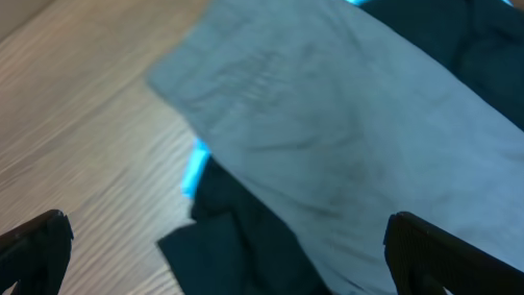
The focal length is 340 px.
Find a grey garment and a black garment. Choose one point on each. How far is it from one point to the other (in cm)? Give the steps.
Grey garment: pixel (342, 124), depth ≈ 39.5 cm
Black garment: pixel (495, 43), depth ≈ 39.5 cm
Offset across the image ≈ 20.6 cm
Depth offset = 39.5 - 39.5 = 0.0 cm
Distance = √(offset across the image² + depth offset²) = √(20.6² + 0.0²) = 20.6 cm
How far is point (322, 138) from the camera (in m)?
0.39
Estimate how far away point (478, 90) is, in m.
0.39
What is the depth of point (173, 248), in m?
0.40
